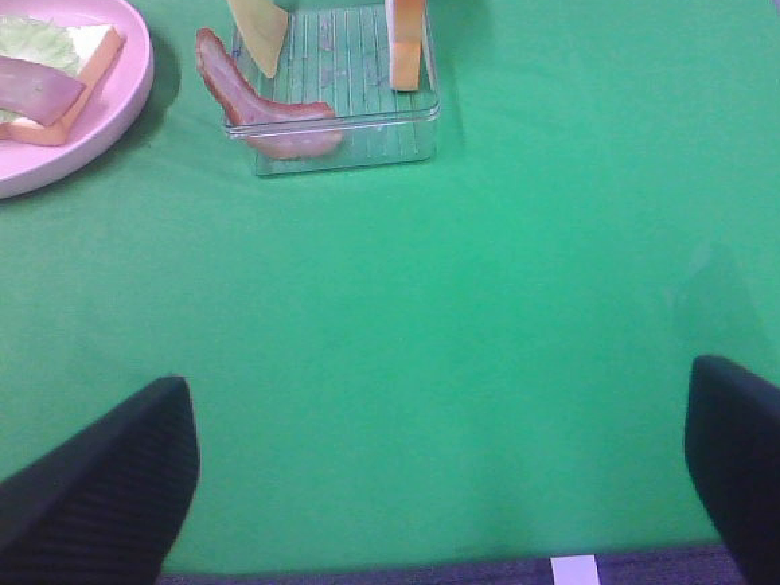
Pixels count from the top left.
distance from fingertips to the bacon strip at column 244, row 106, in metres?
About 0.341 metres.

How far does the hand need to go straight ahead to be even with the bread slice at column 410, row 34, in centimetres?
About 35.9 centimetres.

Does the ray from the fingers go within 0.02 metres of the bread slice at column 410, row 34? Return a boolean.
False

